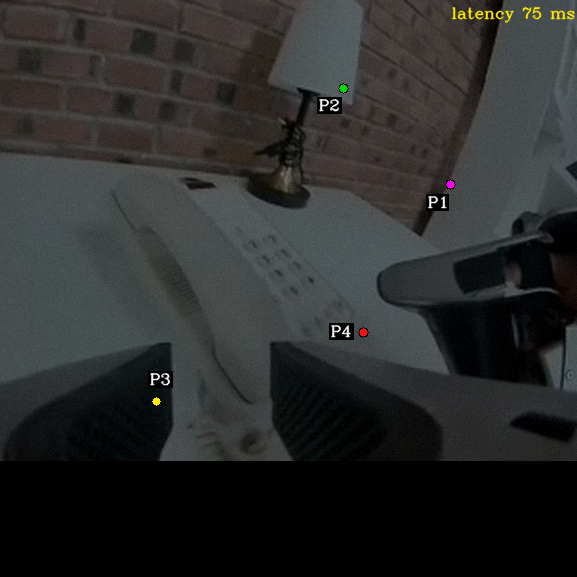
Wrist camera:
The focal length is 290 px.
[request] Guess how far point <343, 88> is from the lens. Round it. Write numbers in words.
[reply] eighteen inches
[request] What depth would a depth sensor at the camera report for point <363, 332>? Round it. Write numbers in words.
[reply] twelve inches
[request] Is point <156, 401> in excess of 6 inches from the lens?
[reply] no
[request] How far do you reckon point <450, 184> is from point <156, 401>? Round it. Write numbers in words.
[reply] forty-five inches
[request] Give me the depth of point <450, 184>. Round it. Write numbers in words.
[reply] forty inches
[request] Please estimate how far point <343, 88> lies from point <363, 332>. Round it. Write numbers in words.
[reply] fourteen inches
